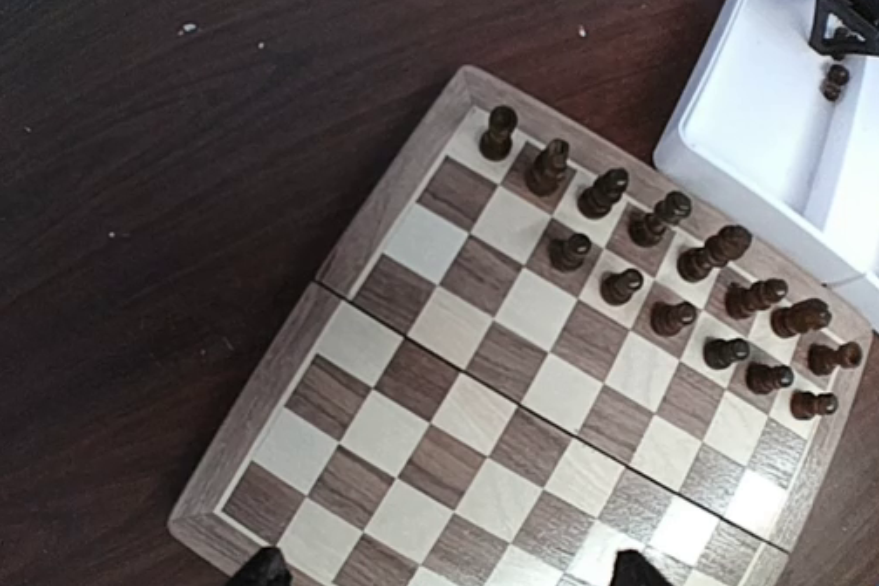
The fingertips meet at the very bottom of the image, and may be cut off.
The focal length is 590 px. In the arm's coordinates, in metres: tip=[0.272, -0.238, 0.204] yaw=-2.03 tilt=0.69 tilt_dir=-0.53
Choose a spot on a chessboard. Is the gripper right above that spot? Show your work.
Chessboard: at (457, 429)
Where the gripper would land: (430, 490)
Gap right in the image ≈ 0.013 m
Gap up in the image ≈ 0.029 m
Image right, in the arm's axes = (cos(yaw), sin(yaw)) = (cos(-2.03), sin(-2.03)) = (-0.443, -0.896)
Image up, in the arm's axes = (-sin(yaw), cos(yaw)) = (0.896, -0.443)
Move = gap right · image right + gap up · image up = 0.013 · (-0.443, -0.896) + 0.029 · (0.896, -0.443) = (0.020, -0.024) m
Target = tip + move = (0.272, -0.238) + (0.020, -0.024) = (0.292, -0.262) m
Length of the move = √(0.020² + (-0.024)²) = 0.031 m
Lined up (within 0.02 m)? 0.031 ≥ 0.02, so no
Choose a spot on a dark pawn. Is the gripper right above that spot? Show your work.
Dark pawn: at (496, 142)
Where the gripper would land: (430, 490)
Gap right in the image ≈ 0.030 m
Gap up in the image ≈ 0.165 m
Image right, in the arm's axes = (cos(yaw), sin(yaw)) = (cos(-2.03), sin(-2.03)) = (-0.443, -0.896)
Image up, in the arm's axes = (-sin(yaw), cos(yaw)) = (0.896, -0.443)
Move = gap right · image right + gap up · image up = 0.030 · (-0.443, -0.896) + 0.165 · (0.896, -0.443) = (0.135, -0.100) m
Target = tip + move = (0.272, -0.238) + (0.135, -0.100) = (0.407, -0.338) m
Length of the move = √(0.135² + (-0.100)²) = 0.168 m
Lined up (within 0.02 m)? 0.168 ≥ 0.02, so no
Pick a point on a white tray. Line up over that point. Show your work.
White tray: at (831, 180)
Where the gripper would land: (430, 490)
Gap right in the image ≈ 0.253 m
Gap up in the image ≈ 0.172 m
Image right, in the arm's axes = (cos(yaw), sin(yaw)) = (cos(-2.03), sin(-2.03)) = (-0.443, -0.896)
Image up, in the arm's axes = (-sin(yaw), cos(yaw)) = (0.896, -0.443)
Move = gap right · image right + gap up · image up = 0.253 · (-0.443, -0.896) + 0.172 · (0.896, -0.443) = (0.042, -0.303) m
Target = tip + move = (0.272, -0.238) + (0.042, -0.303) = (0.314, -0.541) m
Length of the move = √(0.042² + (-0.303)²) = 0.306 m
Lined up already (within 0.02 m)? 0.306 ≥ 0.02, so no
